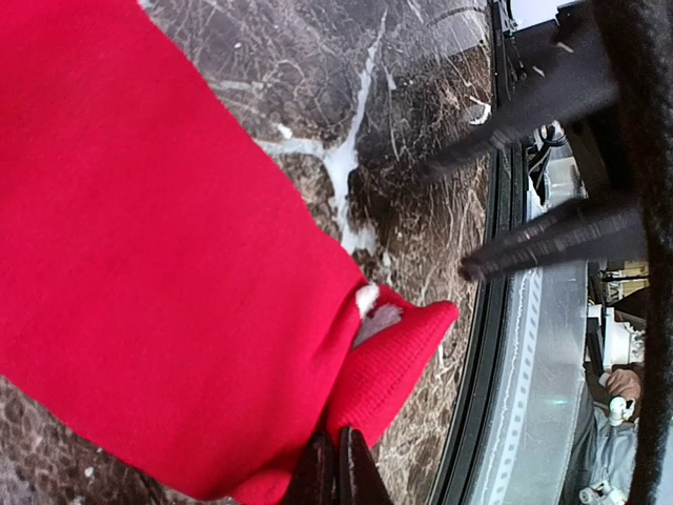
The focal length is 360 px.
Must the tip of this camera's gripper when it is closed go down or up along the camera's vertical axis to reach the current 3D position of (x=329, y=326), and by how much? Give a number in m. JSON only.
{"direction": "up", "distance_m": 0.032}

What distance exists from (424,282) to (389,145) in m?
0.057

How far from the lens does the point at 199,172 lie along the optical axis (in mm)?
76

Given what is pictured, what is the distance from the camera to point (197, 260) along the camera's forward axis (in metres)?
0.074

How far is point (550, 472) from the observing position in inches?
12.98

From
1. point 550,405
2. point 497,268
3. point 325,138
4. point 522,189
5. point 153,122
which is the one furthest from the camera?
point 550,405

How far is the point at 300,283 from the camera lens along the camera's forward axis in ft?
0.306

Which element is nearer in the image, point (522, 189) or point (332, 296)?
point (332, 296)

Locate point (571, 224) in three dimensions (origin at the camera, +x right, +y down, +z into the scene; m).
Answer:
(0.065, -0.008, 0.081)

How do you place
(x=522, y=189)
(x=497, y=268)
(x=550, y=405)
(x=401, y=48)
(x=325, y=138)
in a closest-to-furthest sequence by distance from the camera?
(x=497, y=268)
(x=325, y=138)
(x=401, y=48)
(x=522, y=189)
(x=550, y=405)

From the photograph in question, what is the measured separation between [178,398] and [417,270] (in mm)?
104

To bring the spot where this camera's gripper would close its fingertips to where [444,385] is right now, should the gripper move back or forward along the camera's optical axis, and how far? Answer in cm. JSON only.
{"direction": "forward", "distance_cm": 6.3}

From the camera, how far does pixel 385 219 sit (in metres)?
0.131

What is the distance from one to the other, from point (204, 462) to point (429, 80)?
0.623 feet

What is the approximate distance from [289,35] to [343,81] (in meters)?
0.027

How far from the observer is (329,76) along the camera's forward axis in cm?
11.7

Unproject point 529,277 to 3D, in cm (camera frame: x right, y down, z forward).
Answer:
(15.4, 1.8, 24.6)

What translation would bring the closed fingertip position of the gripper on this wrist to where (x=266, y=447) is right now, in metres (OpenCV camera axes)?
(-0.017, -0.003, -0.010)

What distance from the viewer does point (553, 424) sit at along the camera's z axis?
0.320 m

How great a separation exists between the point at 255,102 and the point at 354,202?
1.83 inches

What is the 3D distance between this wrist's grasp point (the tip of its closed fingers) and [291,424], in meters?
0.015

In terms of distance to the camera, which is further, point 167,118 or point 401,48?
point 401,48

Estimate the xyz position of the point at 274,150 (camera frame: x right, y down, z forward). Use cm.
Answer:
(-1.5, -2.9, 9.9)

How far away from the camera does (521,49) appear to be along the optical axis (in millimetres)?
273

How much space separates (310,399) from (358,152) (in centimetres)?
8.3

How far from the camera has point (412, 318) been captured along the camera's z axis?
10.7cm

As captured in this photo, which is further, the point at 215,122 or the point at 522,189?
the point at 522,189
